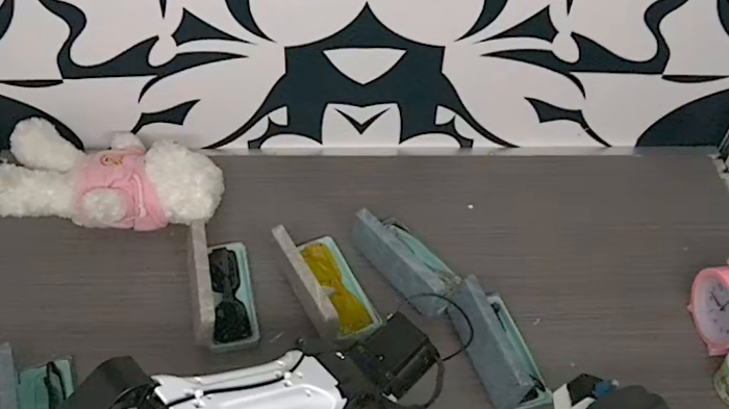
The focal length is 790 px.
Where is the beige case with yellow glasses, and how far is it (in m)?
(332, 294), 1.047 m
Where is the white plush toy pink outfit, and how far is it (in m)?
(145, 187), 1.069 m
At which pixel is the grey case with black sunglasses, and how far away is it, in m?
(236, 317), 1.055 m
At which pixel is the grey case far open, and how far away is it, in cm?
(430, 284), 98.1 cm
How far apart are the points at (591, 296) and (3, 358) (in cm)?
73.5
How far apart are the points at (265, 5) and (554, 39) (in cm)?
41.2
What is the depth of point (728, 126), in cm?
124.4
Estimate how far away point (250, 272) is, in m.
1.069
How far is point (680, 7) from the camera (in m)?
1.081
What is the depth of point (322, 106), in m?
1.211
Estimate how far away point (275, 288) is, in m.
1.057
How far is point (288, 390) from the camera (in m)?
0.607
